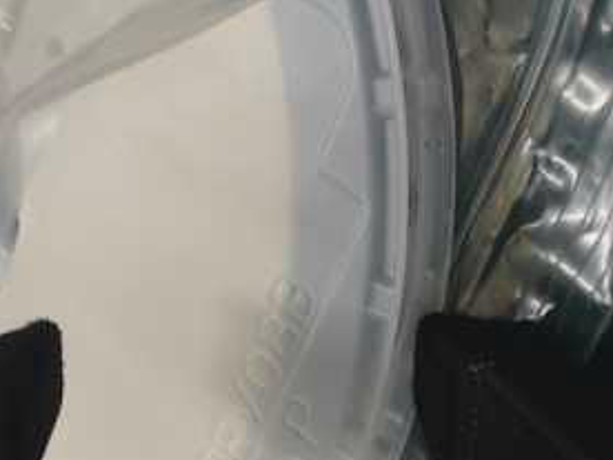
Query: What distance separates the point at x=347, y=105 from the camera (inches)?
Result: 6.2 inches from the camera.
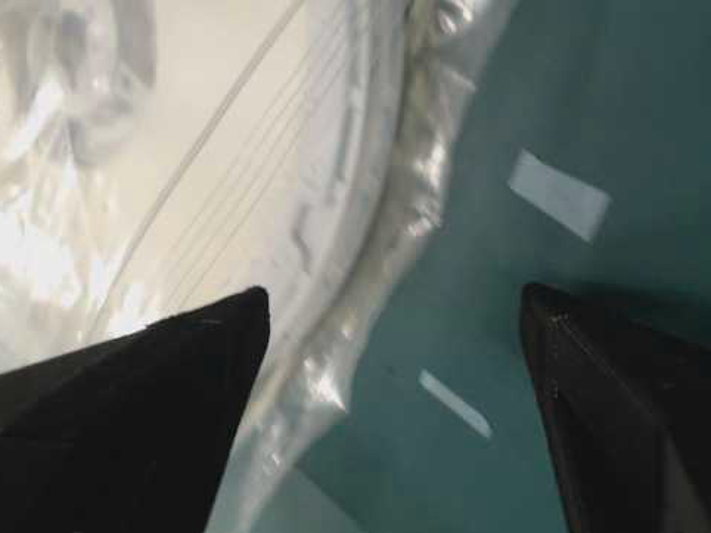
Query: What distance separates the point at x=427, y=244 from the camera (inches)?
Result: 7.2 inches from the camera.
